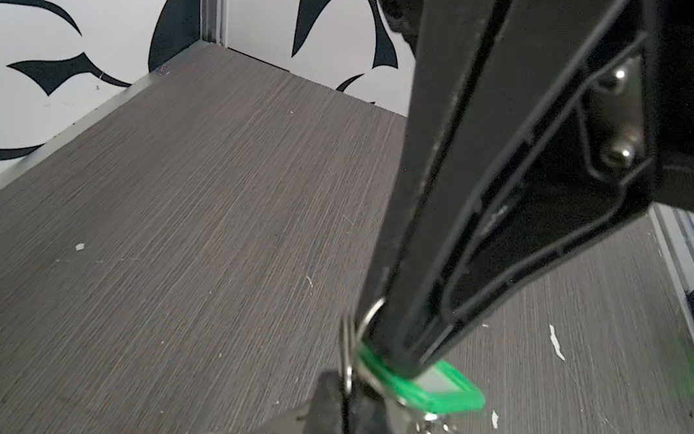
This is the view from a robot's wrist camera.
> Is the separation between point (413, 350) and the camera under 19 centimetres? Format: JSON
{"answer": true}
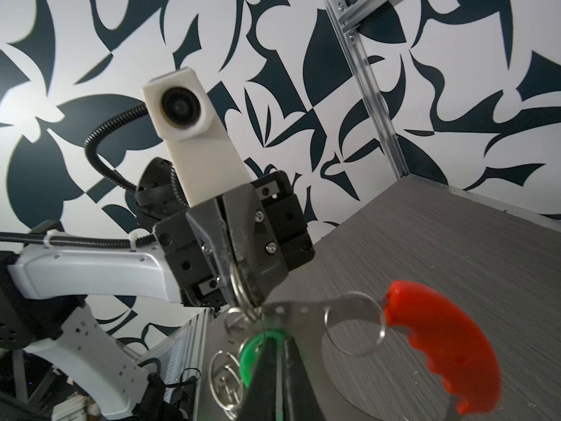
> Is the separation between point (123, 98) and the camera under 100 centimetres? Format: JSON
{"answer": true}
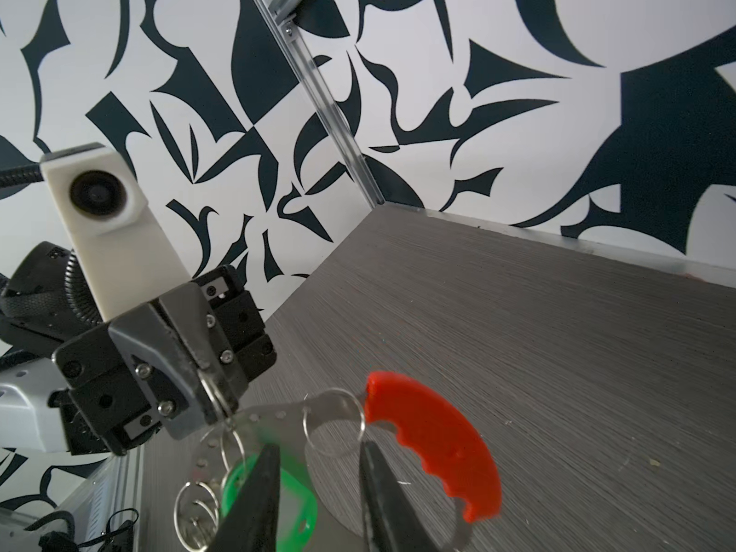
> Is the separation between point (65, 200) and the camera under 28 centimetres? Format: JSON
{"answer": true}
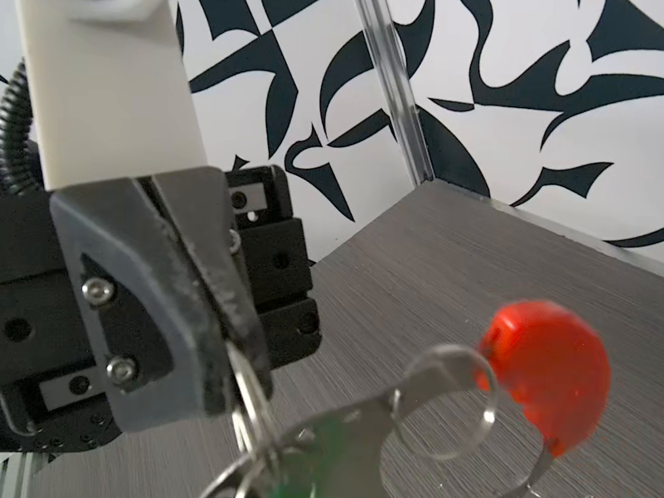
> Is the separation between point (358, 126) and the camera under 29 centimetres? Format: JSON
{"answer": false}
